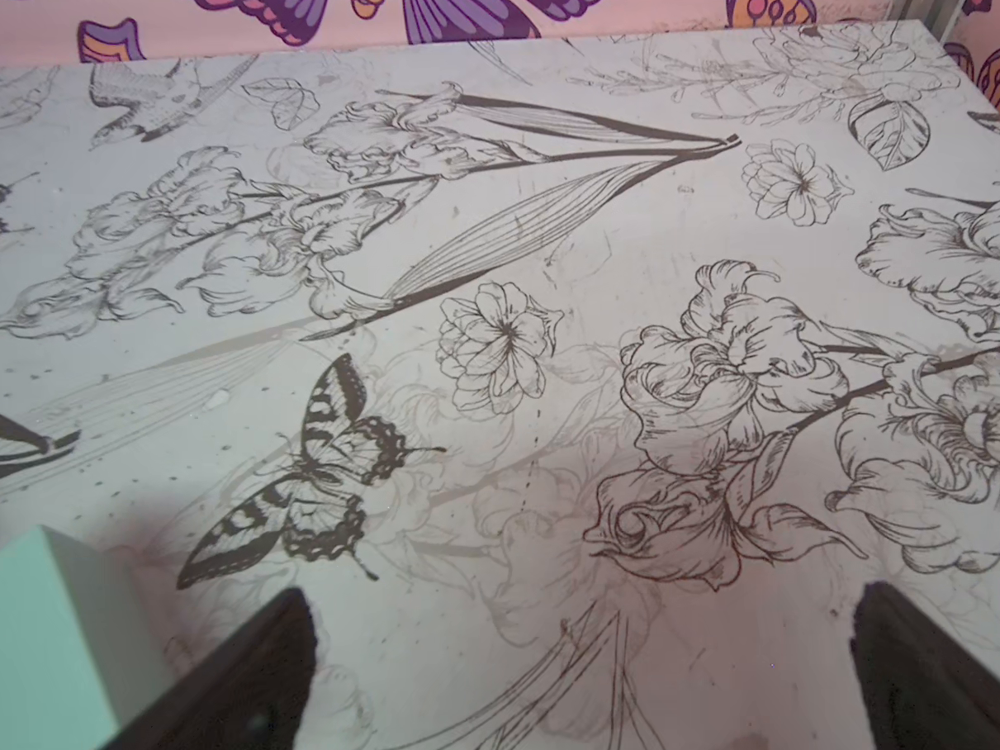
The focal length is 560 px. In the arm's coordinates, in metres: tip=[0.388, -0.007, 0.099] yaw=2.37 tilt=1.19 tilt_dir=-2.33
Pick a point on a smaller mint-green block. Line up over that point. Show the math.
Smaller mint-green block: pixel (6, 679)
Where the gripper would land: (596, 711)
Gap right in the picture: about -0.146 m
Gap up in the picture: about 0.001 m
Picture right, in the arm's axes = (cos(yaw), sin(yaw)) = (cos(2.37), sin(2.37)) = (-0.717, 0.697)
Picture up, in the arm's axes = (-sin(yaw), cos(yaw)) = (-0.697, -0.717)
Move = gap right * picture right + gap up * picture up = -0.146 * (-0.717, 0.697) + 0.001 * (-0.697, -0.717) = (0.104, -0.102) m
Target = tip + move = (0.388, -0.007) + (0.104, -0.102) = (0.492, -0.109) m
Length of the move = sqrt(0.104^2 + (-0.102)^2) = 0.146 m
Lined up to begin with (within 0.02 m)? 0.146 >= 0.02, so no
